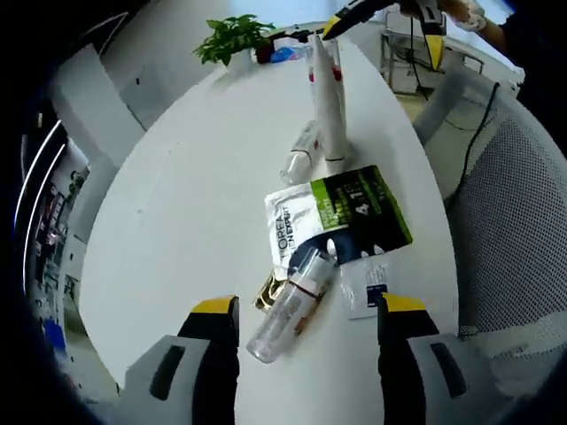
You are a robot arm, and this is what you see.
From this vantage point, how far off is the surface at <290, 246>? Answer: 20.8 cm
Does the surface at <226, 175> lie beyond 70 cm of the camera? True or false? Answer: False
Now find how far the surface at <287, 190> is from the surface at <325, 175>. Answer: 5.6 cm
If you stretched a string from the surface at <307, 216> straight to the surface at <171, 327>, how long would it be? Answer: 25.4 cm
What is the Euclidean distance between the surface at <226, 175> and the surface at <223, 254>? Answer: 14.2 cm
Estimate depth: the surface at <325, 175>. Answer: 25.0 cm
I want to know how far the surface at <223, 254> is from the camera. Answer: 22.5 cm
